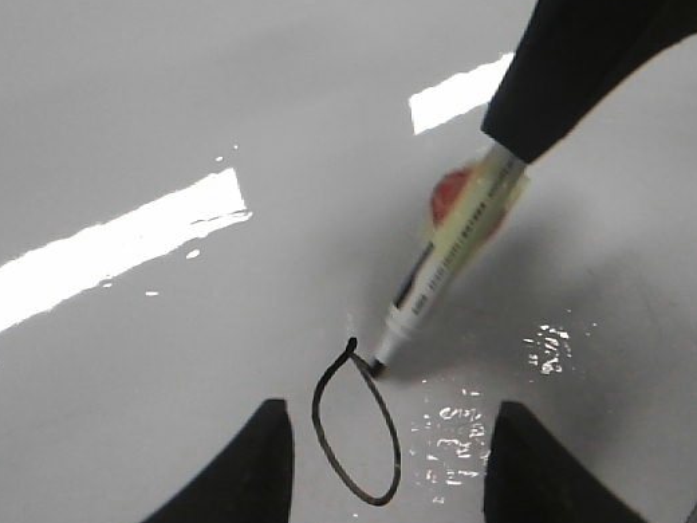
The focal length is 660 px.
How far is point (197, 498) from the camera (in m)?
0.080
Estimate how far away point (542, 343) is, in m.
0.310
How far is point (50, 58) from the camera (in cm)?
27.5
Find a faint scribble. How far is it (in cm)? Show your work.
Location: (453, 432)
Endpoints: (448, 406), (453, 486)
Apparent size = √((453 - 448)² + (486 - 406)²) = 80 px
True size ≈ 3.1 cm
Depth = focal length × true size / apparent size = 660 × 3.1 / 80 = 25.6 cm
